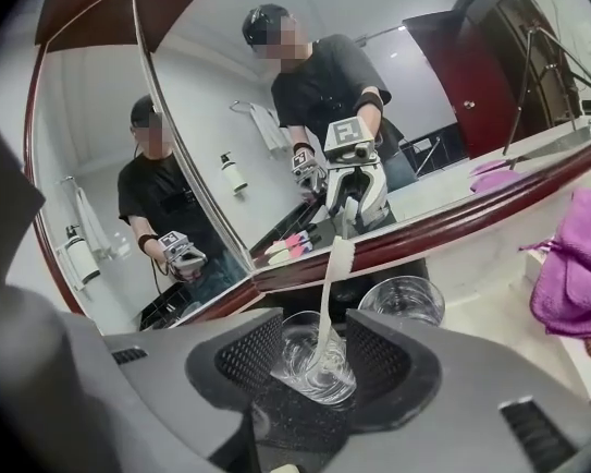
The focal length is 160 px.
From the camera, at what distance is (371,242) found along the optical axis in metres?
0.160

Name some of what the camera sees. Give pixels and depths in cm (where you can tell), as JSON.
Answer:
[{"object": "clear glass cup", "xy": [311, 362]}, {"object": "white toothbrush", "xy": [340, 259], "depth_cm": 11.7}]

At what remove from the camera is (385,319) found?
0.267 feet

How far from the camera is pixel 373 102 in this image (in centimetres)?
35.8

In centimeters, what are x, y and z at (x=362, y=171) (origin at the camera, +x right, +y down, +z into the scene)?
(11.7, -11.4, 25.8)

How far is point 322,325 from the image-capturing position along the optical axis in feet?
0.447

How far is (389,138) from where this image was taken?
1.898ft

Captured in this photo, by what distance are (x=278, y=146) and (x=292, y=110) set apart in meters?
0.420

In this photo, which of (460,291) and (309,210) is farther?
(309,210)

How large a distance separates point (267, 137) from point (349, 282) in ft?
3.654

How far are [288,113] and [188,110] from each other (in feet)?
1.528

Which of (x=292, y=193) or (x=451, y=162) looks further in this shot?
(x=451, y=162)

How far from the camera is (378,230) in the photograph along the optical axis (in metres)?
0.161

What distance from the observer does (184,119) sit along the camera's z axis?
0.543 m

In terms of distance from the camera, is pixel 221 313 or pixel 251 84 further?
pixel 251 84

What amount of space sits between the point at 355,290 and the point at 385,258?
60mm

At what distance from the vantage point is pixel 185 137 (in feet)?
1.749

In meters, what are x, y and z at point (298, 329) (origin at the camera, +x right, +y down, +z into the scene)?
(0.002, 0.107, 0.176)
